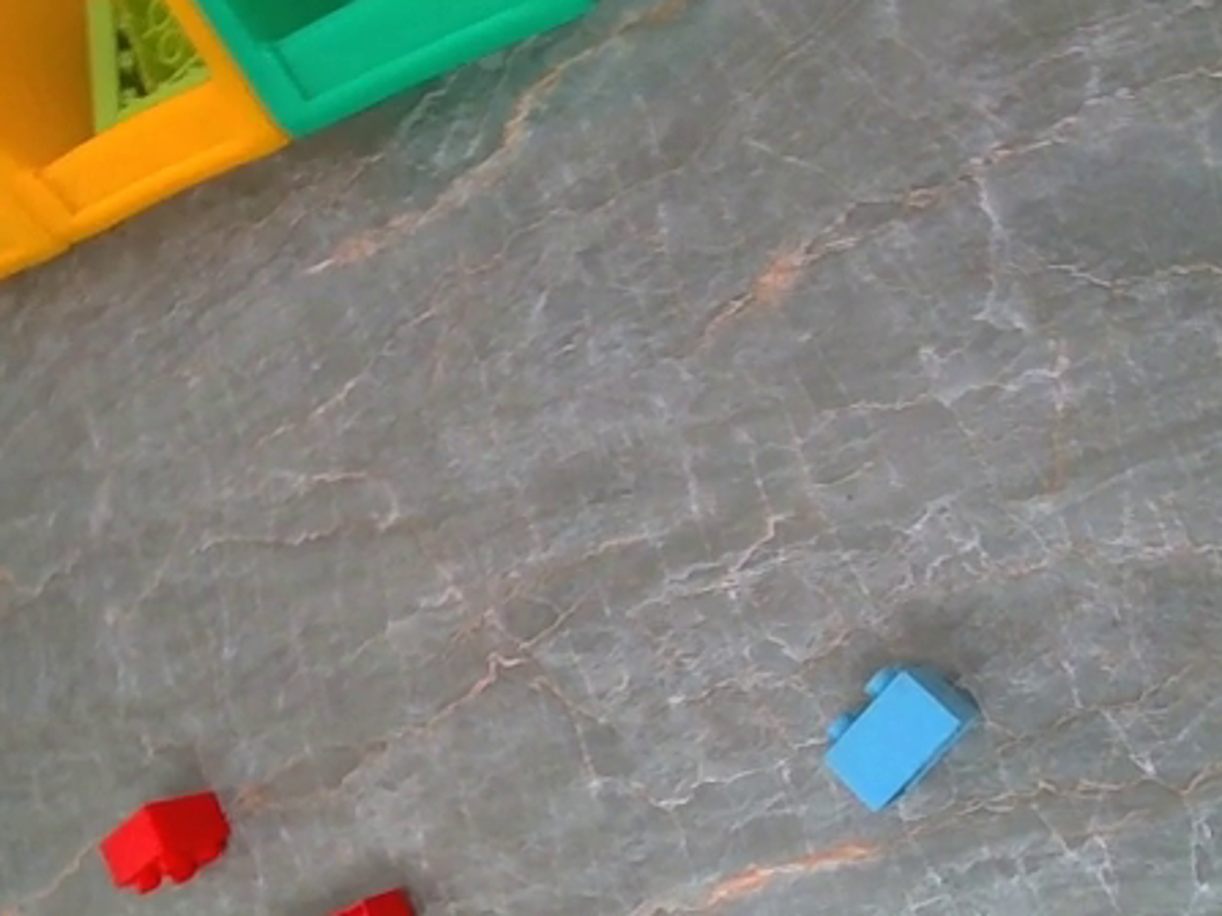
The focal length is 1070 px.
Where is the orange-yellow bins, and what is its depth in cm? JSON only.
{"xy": [157, 132], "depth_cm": 37.6}
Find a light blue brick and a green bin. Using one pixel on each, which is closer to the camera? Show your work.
Light blue brick: pixel (898, 736), depth ~ 26.5 cm
Green bin: pixel (389, 50), depth ~ 33.9 cm
Compare the depths: 26.5 < 33.9
Closer to the camera: light blue brick
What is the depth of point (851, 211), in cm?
30.7
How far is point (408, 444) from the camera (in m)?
0.38
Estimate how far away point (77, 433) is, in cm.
45.8
